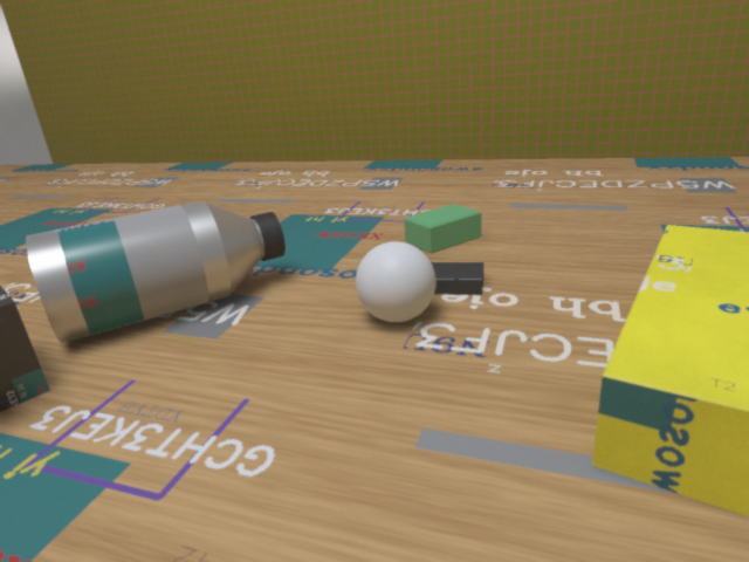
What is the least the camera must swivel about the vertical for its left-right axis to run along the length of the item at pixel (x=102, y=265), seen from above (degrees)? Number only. 30
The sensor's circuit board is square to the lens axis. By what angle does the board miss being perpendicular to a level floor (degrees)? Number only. 24
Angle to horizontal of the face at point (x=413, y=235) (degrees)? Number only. 90
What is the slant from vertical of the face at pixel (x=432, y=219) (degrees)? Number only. 89
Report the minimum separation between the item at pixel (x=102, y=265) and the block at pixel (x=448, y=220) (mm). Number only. 97
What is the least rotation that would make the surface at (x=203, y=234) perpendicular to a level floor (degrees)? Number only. 37
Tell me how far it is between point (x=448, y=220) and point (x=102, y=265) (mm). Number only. 220
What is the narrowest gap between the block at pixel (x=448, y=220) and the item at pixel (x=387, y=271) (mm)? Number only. 72
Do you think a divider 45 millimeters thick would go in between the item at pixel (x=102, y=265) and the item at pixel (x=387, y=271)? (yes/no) yes
